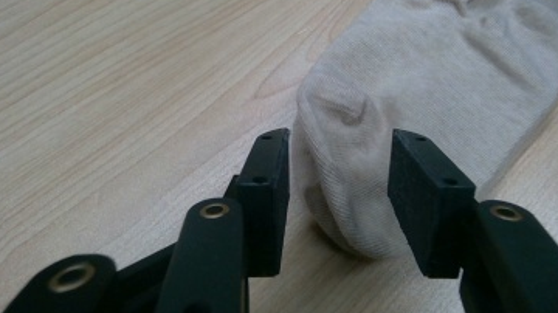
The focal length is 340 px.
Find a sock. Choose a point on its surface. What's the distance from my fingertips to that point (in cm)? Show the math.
Where the fingertips would meet: at (337, 160), depth ≈ 11.4 cm
Sock: at (444, 67), depth ≈ 14.7 cm
Forward = object depth − fingertip depth = 14.7 − 11.4 = 3.3 cm
Right of the fingertips ≈ 5.0 cm
Down from the fingertips ≈ -3.8 cm
Total distance = √(forward² + right² + down²) = √(3.3² + 5.0² + (-3.8)²) = 7.1 cm
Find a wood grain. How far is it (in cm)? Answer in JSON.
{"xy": [152, 48], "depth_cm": 16.7}
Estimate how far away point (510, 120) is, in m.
0.131
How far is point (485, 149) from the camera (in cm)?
12.3
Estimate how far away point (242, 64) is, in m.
0.161
